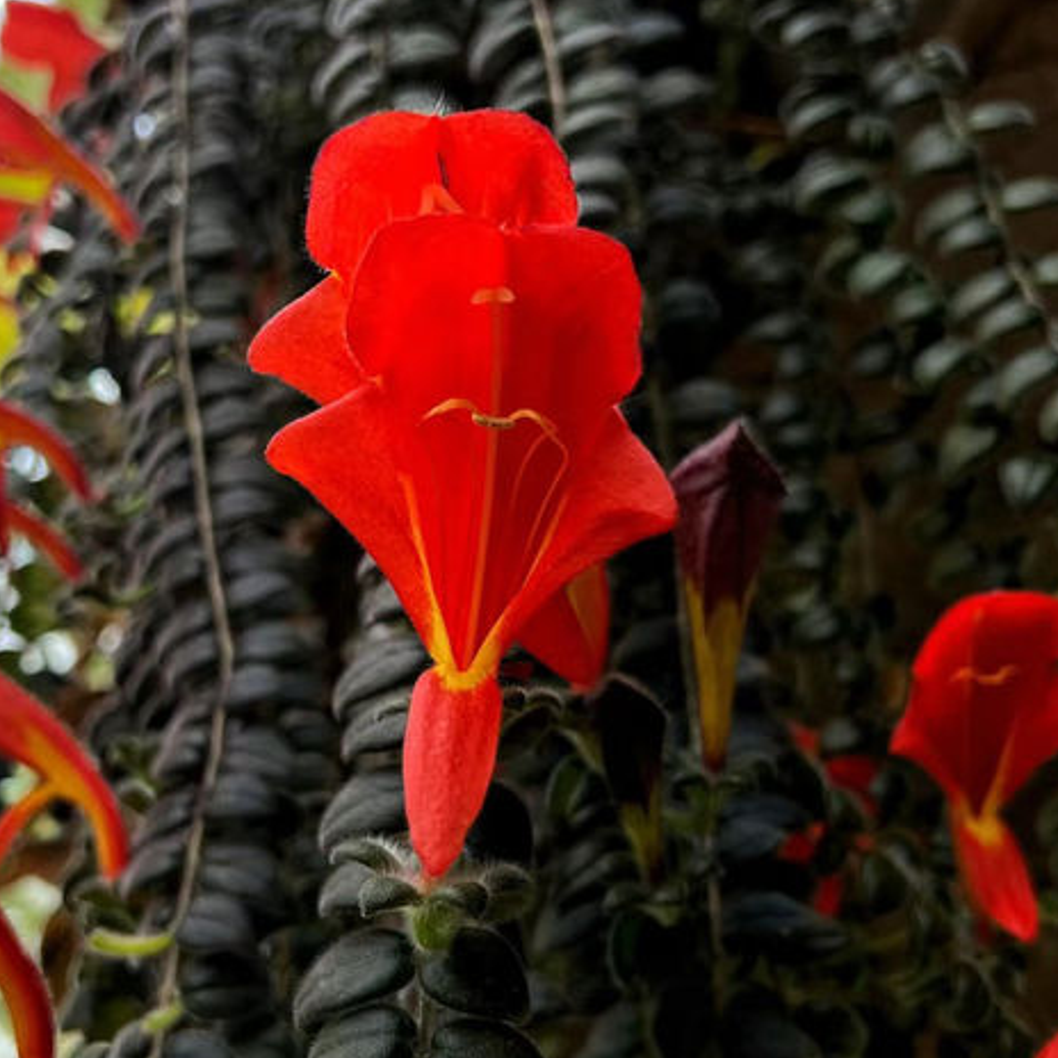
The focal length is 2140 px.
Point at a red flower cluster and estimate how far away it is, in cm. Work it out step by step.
Location: (470, 413)
Opposite edges: (443, 119), (450, 865)
Size in pixels = sqrt((450 - 443)^2 + (865 - 119)^2) = 746 px
Real size ≈ 7.8 cm
Depth = focal length * real size / size in pixels = 2140 * 7.8 / 746 = 22.4 cm
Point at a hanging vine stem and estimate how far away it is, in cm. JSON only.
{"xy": [208, 546], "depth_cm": 30.6}
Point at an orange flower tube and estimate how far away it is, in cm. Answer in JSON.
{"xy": [14, 739], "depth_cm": 29.5}
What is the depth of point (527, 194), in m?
0.226
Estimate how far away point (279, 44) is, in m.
0.384
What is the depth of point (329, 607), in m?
0.355
